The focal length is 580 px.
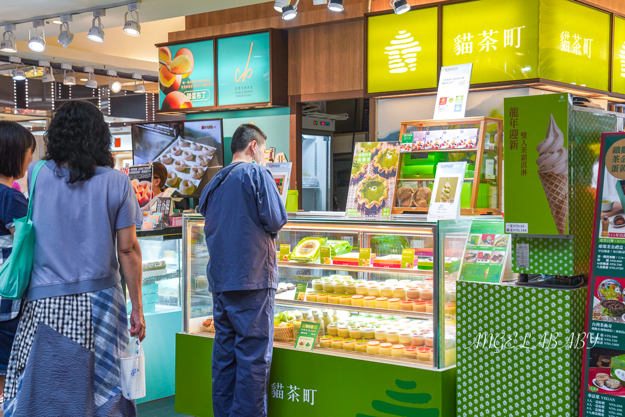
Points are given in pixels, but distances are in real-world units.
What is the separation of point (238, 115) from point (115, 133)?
25.2ft

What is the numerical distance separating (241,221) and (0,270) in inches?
51.9

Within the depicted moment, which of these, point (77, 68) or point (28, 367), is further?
point (77, 68)

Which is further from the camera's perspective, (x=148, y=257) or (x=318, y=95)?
(x=318, y=95)

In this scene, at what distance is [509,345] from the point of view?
2896mm

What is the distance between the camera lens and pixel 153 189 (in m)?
6.48

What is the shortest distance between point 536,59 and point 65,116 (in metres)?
3.85

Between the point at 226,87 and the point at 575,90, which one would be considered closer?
the point at 575,90

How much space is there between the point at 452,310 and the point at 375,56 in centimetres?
318

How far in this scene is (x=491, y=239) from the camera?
11.0ft

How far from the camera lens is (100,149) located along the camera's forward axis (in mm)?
2643

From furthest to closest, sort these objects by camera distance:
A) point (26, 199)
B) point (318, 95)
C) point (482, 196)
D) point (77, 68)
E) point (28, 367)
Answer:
1. point (77, 68)
2. point (318, 95)
3. point (482, 196)
4. point (26, 199)
5. point (28, 367)

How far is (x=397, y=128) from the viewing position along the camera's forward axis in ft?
19.6

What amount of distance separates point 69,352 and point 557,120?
244cm

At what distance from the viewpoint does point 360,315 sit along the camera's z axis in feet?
13.5

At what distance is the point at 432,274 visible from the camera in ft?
11.1

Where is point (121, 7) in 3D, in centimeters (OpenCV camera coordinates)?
(-224, -236, 679)

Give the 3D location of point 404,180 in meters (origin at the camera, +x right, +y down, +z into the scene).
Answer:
(0.78, -0.24, 4.89)

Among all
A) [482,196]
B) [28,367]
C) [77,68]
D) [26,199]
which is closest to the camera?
[28,367]

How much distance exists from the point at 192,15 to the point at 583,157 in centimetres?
591

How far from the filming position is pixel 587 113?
9.25ft

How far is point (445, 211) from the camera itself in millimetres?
3504

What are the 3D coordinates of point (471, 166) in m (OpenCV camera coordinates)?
(1.28, -0.34, 4.68)
